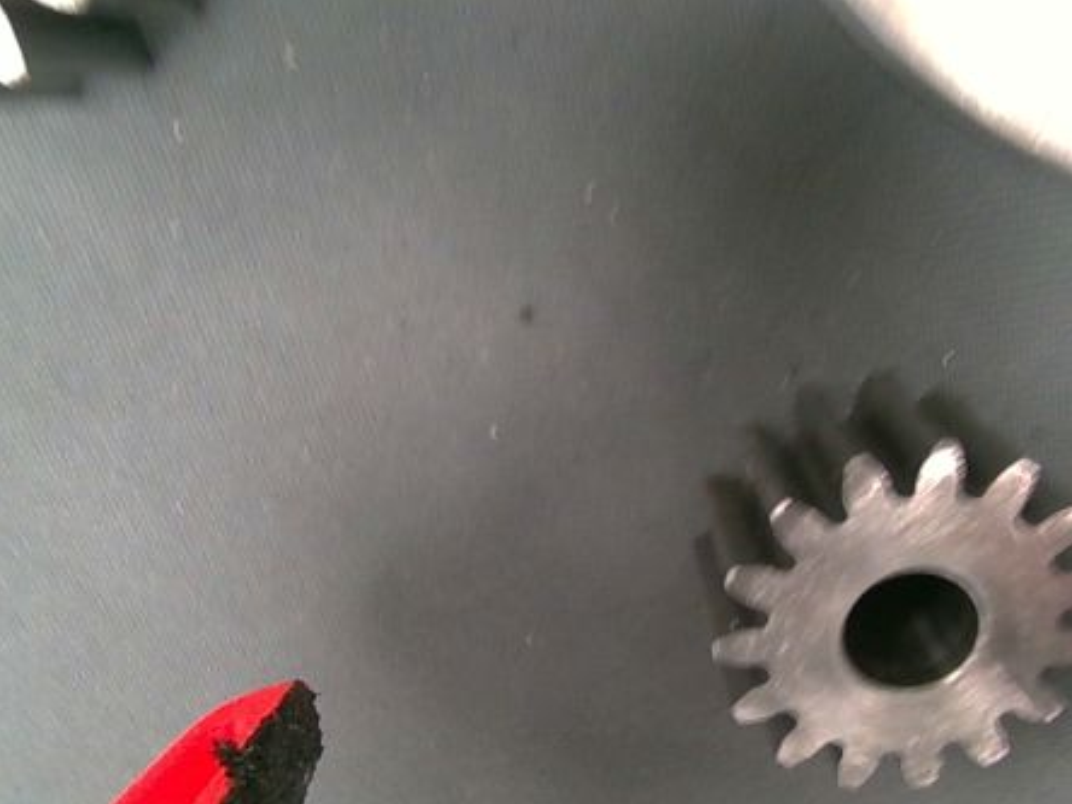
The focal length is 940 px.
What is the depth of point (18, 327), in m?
0.104
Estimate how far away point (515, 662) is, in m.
0.126
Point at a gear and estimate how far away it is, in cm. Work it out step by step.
Pixel: (913, 624)
Opposite edges: (719, 506), (1061, 700)
Span in pixels = √((1061 - 719)² + (700 - 506)²) = 393 px
Physical span ≈ 4.5 cm
Depth = focal length · physical span / span in pixels = 940 · 4.5 / 393 = 10.8 cm
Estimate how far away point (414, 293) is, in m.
0.105
